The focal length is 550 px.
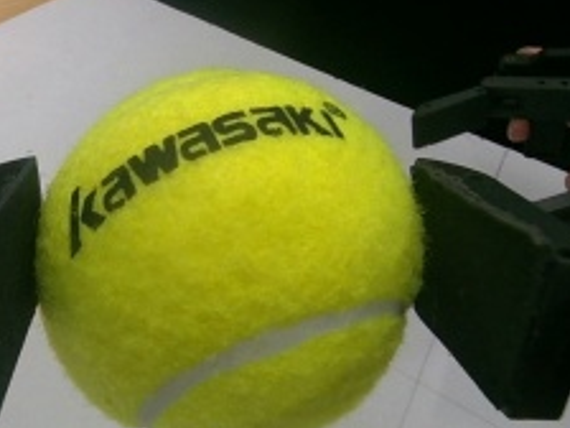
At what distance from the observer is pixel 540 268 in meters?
0.077

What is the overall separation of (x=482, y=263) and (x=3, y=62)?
406mm

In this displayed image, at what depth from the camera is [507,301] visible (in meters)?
0.082

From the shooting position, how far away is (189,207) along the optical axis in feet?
0.212

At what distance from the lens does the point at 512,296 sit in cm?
8.1

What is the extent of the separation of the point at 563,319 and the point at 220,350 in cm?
4.5

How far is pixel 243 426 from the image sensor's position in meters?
0.072

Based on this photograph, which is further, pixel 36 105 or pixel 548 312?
pixel 36 105

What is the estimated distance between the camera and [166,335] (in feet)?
0.210

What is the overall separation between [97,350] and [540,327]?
5.8 centimetres

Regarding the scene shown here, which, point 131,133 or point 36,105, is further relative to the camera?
point 36,105

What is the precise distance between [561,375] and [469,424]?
21.7cm

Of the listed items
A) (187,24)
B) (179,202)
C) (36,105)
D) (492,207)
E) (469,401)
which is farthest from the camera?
(187,24)

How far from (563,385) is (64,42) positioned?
0.446m

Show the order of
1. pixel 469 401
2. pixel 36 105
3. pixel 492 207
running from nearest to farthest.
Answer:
pixel 492 207, pixel 469 401, pixel 36 105

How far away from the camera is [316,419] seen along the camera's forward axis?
0.078m

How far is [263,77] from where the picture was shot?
0.081 m

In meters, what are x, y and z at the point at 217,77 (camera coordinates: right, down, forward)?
(-0.010, -0.019, 0.080)

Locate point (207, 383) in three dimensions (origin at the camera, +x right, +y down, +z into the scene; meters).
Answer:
(-0.010, 0.021, 0.066)

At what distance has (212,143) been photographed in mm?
68

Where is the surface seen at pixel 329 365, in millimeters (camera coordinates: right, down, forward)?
(5, 19, 71)

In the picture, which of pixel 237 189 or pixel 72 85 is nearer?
pixel 237 189

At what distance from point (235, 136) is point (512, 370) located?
50 mm
